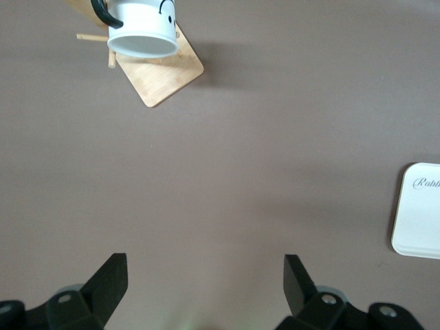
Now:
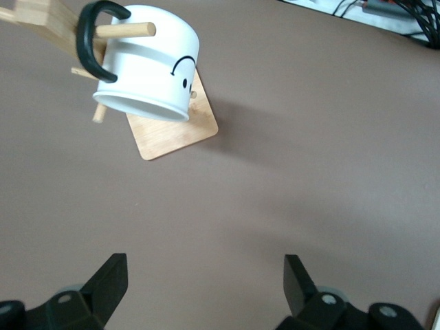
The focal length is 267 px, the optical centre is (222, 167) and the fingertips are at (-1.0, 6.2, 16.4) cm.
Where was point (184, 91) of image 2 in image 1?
[170, 25]
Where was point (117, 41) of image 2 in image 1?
out of view
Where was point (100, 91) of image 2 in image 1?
[111, 37]
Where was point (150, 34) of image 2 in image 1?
out of view
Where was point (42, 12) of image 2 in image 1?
out of view
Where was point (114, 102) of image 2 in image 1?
[122, 48]
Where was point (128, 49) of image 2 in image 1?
out of view
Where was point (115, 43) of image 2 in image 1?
out of view
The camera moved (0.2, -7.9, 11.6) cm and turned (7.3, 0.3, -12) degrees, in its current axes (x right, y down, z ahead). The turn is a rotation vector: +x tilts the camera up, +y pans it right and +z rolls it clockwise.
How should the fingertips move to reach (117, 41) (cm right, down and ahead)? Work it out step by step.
Match in image 1: out of view, so can't triangulate
Depth ≈ 23.2 cm
Right of the camera ≈ -9.2 cm
Down from the camera ≈ -11.1 cm
Offset = (right, down, depth) - fingertips = (-9.2, -11.1, 23.2) - (-1.0, 6.2, 16.4) = (-8.2, -17.3, 6.8) cm
If I closed now, would that point be between the fingertips? no
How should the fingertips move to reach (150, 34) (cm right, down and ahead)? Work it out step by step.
Match in image 1: out of view, so can't triangulate
Depth ≈ 18.9 cm
Right of the camera = (x - centre x) × depth / focal length = (150 - 222) × 18.9 / 267 = -5.1 cm
Down from the camera = (y - centre y) × depth / focal length = (34 - 167) × 18.9 / 267 = -9.4 cm
Offset = (right, down, depth) - fingertips = (-5.1, -9.4, 18.9) - (-1.0, 6.2, 16.4) = (-4.1, -15.6, 2.5) cm
If I closed now, would that point be between the fingertips? no
